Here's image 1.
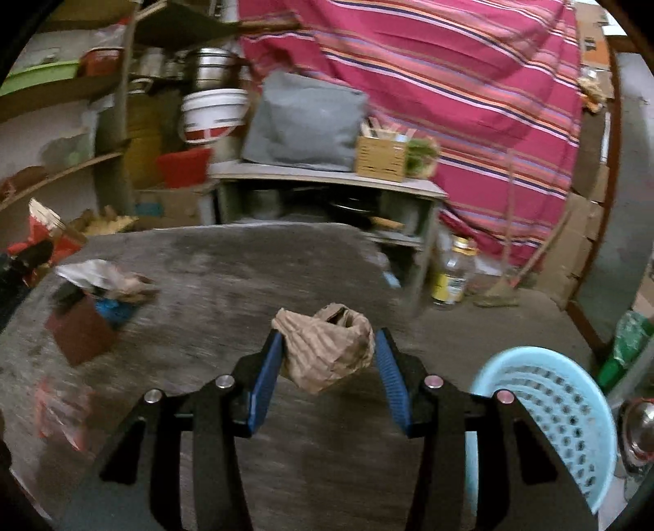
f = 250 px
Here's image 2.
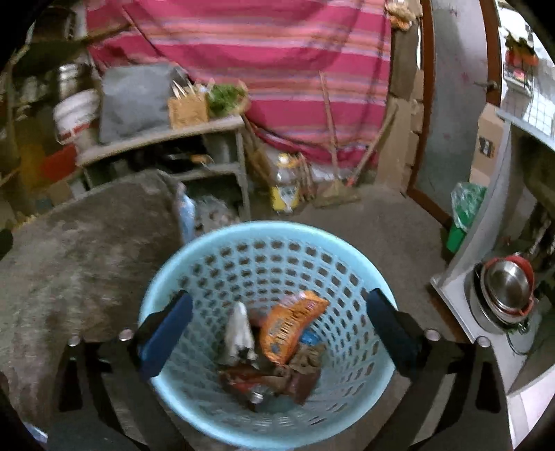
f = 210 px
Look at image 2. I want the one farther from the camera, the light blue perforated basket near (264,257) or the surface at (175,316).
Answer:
The light blue perforated basket near (264,257).
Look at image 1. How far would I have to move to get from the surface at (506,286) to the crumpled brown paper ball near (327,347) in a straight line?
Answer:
139.9 centimetres.
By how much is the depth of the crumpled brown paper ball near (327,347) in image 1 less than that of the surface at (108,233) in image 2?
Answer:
16.8 centimetres.
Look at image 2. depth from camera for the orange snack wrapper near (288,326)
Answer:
30.1 centimetres.
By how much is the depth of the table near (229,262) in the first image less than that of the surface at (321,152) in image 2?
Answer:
89.7 centimetres.
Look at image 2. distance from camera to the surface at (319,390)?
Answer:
25.8 centimetres.
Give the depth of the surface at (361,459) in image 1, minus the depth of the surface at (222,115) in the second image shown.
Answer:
-66.7 centimetres.
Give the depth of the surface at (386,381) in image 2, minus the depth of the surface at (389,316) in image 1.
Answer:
-16.5 centimetres.
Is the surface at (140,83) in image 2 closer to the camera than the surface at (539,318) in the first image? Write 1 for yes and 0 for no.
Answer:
1
